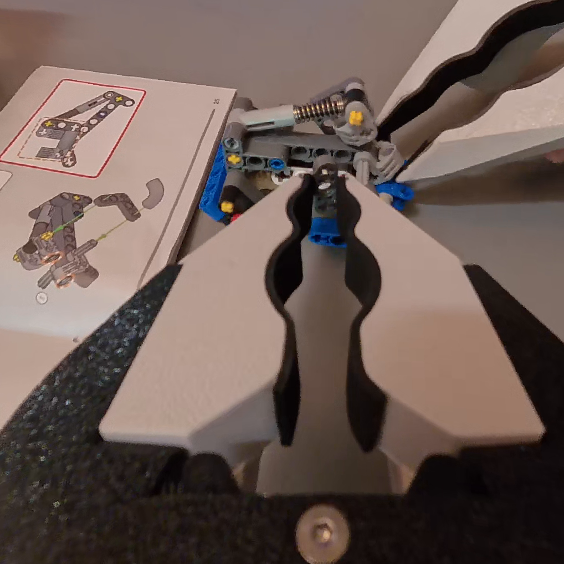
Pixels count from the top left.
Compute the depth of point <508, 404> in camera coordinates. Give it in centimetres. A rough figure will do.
7 centimetres.
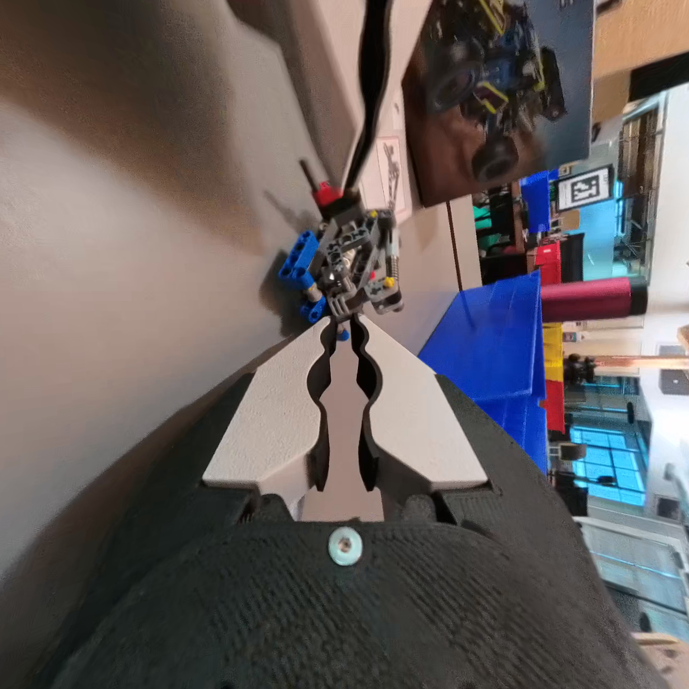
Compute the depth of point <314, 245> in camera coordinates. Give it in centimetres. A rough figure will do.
14 centimetres.
